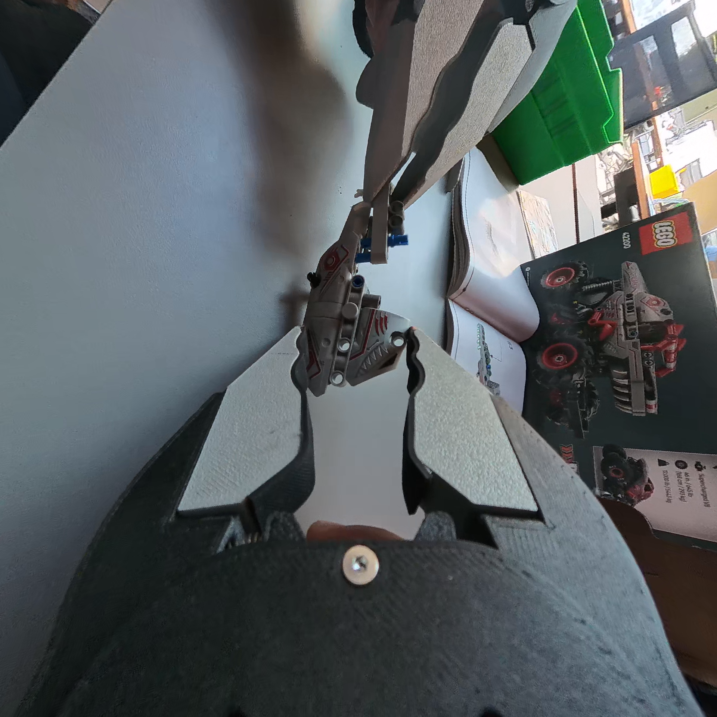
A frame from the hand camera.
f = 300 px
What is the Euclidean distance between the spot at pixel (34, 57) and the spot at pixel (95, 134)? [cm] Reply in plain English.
Around 25.1 cm.
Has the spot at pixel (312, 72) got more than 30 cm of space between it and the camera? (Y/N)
N.
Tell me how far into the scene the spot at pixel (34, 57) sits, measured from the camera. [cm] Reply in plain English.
The spot at pixel (34, 57) sits about 24.2 cm away.
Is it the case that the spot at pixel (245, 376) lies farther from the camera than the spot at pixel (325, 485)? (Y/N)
N.
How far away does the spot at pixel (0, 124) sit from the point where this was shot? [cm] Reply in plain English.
Around 17.5 cm.
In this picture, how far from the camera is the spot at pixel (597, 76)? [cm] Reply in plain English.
Roughly 28.6 cm from the viewpoint.
